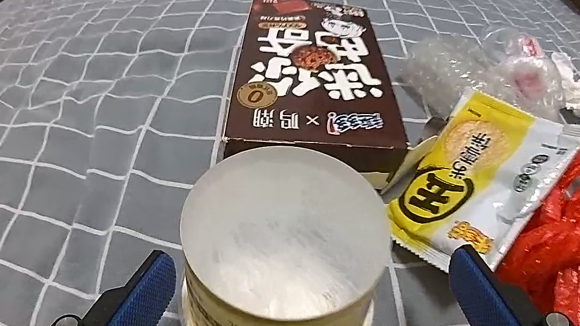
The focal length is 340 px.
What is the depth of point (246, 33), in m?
0.207
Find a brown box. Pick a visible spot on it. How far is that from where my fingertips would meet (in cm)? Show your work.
Where the fingertips would meet: at (310, 251), depth ≈ 13.1 cm
Brown box: at (313, 83), depth ≈ 18.3 cm
Forward = object depth - fingertip depth = 18.3 - 13.1 = 5.2 cm
Right of the fingertips ≈ 0.1 cm
Down from the fingertips ≈ -7.7 cm
Distance = √(forward² + right² + down²) = √(5.2² + 0.1² + (-7.7)²) = 9.3 cm
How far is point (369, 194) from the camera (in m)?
0.110
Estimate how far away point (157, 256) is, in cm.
10.1
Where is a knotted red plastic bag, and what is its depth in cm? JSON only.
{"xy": [563, 256], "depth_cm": 11.2}
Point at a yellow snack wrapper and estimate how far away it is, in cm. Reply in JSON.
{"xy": [492, 166], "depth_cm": 16.7}
